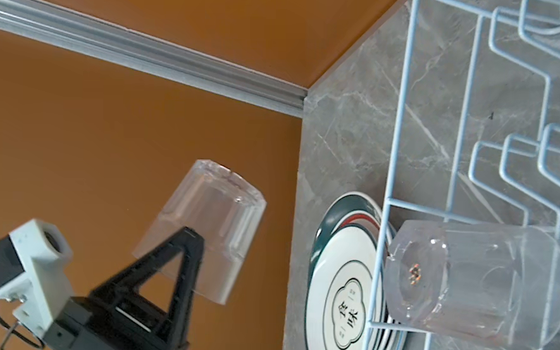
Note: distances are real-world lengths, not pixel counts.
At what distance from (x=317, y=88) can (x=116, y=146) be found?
356mm

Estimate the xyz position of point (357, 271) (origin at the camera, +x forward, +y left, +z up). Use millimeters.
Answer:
(479, -90, -107)

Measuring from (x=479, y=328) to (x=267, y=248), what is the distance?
1.912 feet

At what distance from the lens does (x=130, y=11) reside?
0.732 metres

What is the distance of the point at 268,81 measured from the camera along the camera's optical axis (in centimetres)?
85.6

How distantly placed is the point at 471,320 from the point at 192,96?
674 millimetres

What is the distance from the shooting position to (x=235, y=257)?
1.134 feet

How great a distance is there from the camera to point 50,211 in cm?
69.7

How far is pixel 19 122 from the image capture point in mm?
711

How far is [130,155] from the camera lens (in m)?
0.758

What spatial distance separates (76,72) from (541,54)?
68.2 cm

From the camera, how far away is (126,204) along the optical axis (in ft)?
2.423

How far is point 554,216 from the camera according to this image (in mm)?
297

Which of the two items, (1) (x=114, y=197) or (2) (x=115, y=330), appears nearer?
(2) (x=115, y=330)

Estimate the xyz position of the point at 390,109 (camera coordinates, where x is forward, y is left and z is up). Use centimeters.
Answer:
(53.8, -13.9, 7.2)

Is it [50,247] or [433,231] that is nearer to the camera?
[433,231]

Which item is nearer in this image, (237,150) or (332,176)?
(332,176)
